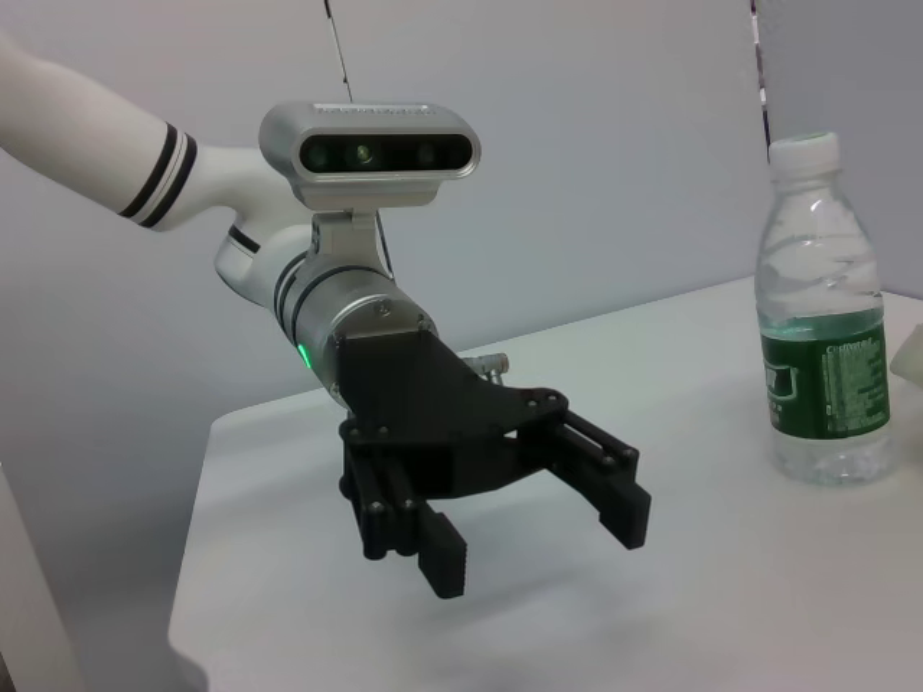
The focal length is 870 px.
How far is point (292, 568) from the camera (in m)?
0.497
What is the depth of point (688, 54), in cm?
87.0
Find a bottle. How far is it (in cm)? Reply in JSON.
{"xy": [818, 289], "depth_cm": 43.0}
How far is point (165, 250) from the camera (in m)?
0.810
